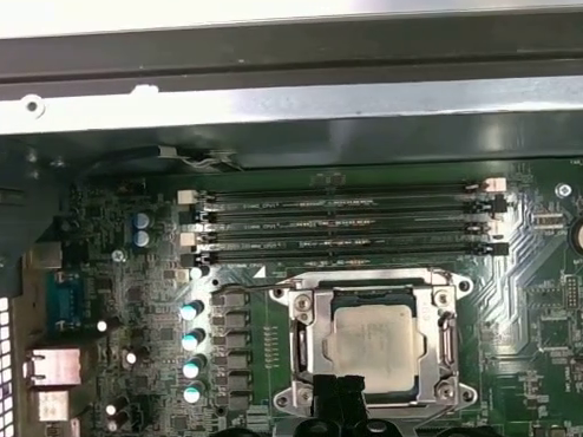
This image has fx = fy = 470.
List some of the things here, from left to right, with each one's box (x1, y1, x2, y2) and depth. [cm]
cylindrical capacitor: [96, 317, 122, 333]; 23.0 cm
cylindrical capacitor: [105, 397, 129, 417]; 23.1 cm
cylindrical capacitor: [107, 411, 130, 432]; 23.4 cm
cylindrical capacitor: [125, 346, 150, 365]; 23.4 cm
cylindrical capacitor: [132, 213, 151, 230]; 23.4 cm
cylindrical capacitor: [132, 230, 151, 248]; 23.4 cm
cylindrical capacitor: [179, 300, 204, 321]; 23.2 cm
cylindrical capacitor: [182, 328, 205, 352]; 23.1 cm
cylindrical capacitor: [182, 354, 207, 379]; 23.2 cm
cylindrical capacitor: [183, 381, 204, 404]; 23.2 cm
metal CPU socket bracket: [269, 268, 477, 420]; 23.2 cm

